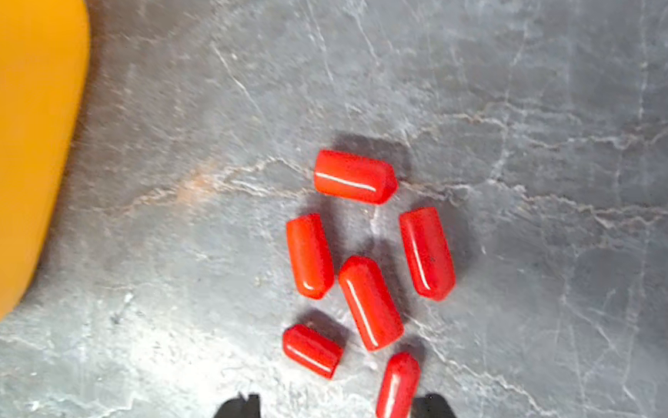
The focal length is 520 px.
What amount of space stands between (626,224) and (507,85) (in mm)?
45

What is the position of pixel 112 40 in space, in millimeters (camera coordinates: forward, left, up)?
(178, 79, 56)

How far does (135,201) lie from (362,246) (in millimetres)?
82

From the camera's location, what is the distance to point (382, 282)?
0.15m

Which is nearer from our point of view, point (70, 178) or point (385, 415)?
point (385, 415)

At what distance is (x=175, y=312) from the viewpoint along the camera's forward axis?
0.18 m

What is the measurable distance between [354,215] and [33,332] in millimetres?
132

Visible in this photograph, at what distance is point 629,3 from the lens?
13.0cm

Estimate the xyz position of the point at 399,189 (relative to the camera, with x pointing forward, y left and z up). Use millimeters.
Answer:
(153, -19, 6)

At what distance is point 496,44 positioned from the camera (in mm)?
140

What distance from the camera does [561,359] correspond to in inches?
5.67

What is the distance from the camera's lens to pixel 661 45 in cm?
12.9

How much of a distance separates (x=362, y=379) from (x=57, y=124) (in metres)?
0.12

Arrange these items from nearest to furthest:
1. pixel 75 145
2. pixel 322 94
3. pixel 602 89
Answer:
pixel 602 89 → pixel 322 94 → pixel 75 145

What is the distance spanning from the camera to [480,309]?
0.15m

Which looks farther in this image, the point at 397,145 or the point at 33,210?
the point at 33,210

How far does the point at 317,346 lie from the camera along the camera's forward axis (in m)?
0.16

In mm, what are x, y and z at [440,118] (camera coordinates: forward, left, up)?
(147, -31, 25)

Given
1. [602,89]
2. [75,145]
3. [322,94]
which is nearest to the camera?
[602,89]

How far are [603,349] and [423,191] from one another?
0.06 metres

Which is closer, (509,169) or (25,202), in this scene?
(509,169)

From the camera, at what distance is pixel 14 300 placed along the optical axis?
0.19m

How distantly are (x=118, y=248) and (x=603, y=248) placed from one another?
0.15m
